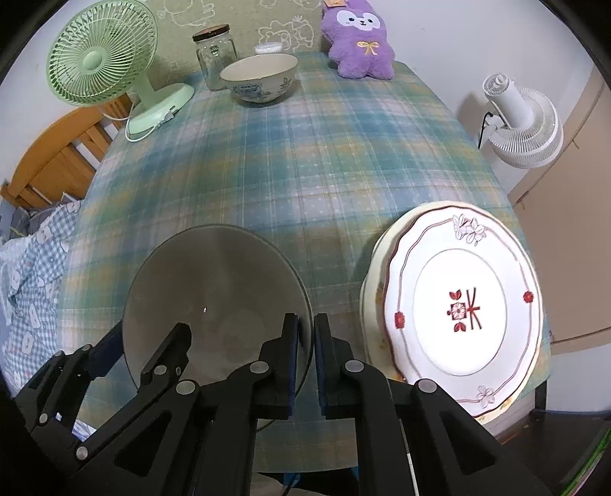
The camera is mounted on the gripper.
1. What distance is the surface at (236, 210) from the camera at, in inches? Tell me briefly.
Approximately 9.6 inches.
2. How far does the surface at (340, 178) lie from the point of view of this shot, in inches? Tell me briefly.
Depth: 10.0 inches.
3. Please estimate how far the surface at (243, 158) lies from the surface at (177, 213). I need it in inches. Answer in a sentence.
The distance is about 4.2 inches.
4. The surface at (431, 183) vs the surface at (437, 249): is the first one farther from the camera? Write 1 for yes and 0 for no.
1
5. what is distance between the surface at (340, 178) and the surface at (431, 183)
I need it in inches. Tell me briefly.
Estimated: 4.5 inches.
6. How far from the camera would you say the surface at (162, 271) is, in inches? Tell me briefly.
Somewhere near 4.7 inches.
